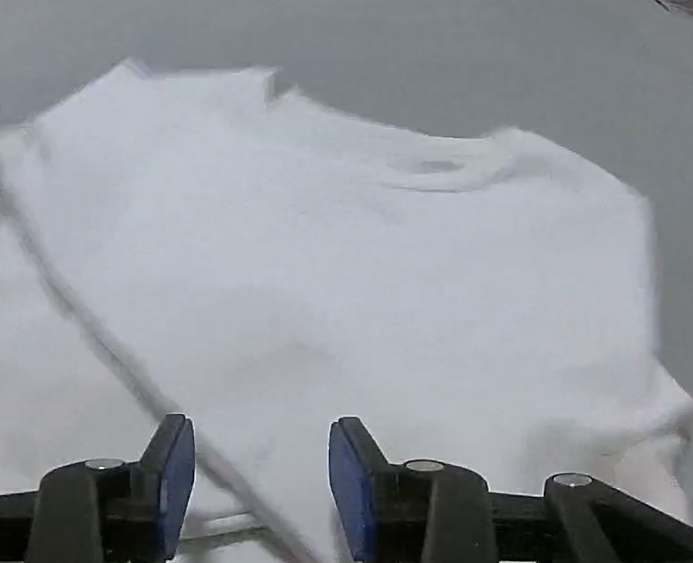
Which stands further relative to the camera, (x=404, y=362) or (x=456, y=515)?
(x=404, y=362)

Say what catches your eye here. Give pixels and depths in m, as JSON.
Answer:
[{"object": "white cotton sweatshirt", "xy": [299, 271], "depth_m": 0.286}]

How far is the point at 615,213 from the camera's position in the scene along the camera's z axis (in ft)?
1.05

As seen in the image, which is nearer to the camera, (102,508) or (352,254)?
(102,508)

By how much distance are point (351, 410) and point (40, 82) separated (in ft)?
1.11

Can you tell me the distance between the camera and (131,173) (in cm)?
32.4

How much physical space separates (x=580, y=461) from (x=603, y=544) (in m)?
0.15

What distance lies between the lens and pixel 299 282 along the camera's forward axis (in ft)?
0.92

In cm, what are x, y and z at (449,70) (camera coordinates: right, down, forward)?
(7.6, -15.0, 47.5)

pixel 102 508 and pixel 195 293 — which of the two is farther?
pixel 195 293

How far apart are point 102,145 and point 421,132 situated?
18.2 centimetres

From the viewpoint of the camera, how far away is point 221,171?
0.34 metres

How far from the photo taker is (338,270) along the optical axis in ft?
0.95

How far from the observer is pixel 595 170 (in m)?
0.35

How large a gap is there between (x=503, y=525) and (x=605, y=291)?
208 mm

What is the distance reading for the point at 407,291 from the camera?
0.28m

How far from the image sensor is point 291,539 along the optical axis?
0.19m

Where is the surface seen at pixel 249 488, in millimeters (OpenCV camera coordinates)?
(-28, 63, 200)
